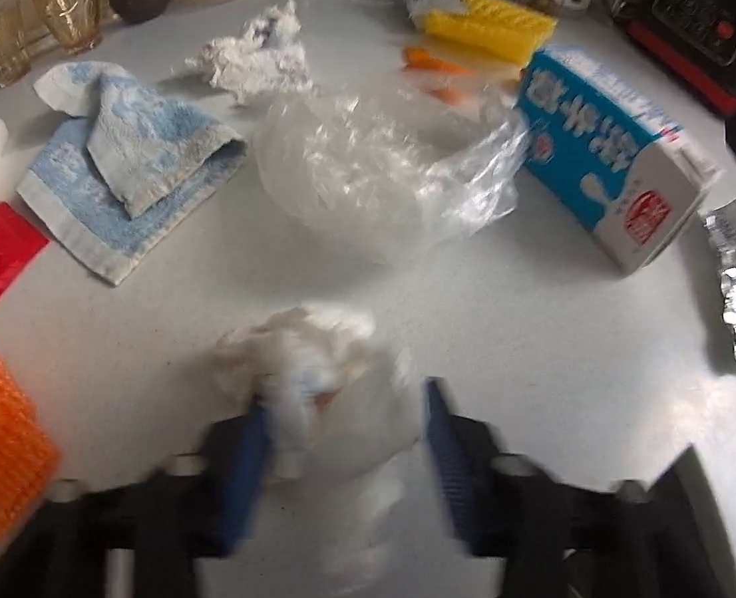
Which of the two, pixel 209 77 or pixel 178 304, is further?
pixel 209 77

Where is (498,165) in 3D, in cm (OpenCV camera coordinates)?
(5.0, -5.0, 14.4)

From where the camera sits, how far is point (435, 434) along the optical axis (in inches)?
4.19

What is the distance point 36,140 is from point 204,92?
0.14m

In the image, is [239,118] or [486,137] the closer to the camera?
[486,137]

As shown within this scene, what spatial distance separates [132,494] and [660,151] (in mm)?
209

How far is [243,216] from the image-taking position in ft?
0.59

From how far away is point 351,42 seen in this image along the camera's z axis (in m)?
0.28

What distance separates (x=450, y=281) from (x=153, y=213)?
143mm

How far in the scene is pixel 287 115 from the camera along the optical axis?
17.1cm

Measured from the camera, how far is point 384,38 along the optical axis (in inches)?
11.20

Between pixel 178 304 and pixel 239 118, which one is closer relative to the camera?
pixel 178 304

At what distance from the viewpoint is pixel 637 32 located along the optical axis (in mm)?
343

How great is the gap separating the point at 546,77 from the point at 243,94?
18.2 centimetres

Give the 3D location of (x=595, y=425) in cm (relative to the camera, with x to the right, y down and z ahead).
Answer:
(8.9, 4.9, 13.7)

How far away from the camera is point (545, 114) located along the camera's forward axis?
0.18 metres

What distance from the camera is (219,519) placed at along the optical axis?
2.58 inches

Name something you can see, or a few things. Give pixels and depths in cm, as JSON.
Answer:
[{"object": "crumpled white tissue wad", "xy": [309, 371], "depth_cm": 10.8}, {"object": "blue towel", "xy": [134, 173], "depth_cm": 18.3}]
